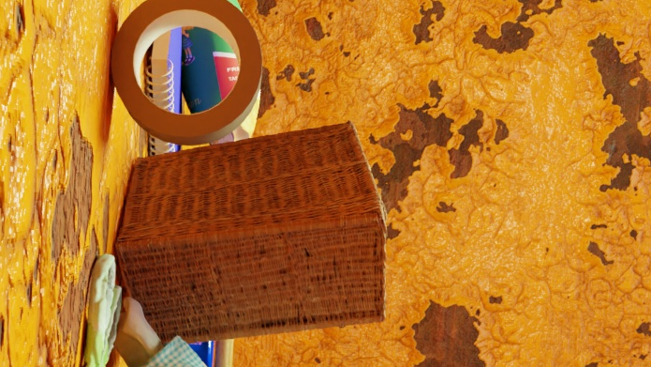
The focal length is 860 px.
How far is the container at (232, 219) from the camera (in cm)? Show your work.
Edge pixels: (116, 234), (384, 234)
Actual size: about 20.5 cm
Size in the image = 384 - 116 = 268 px
Distance = focal length * actual size / size in the image = 860 * 20.5 / 268 = 65.8 cm
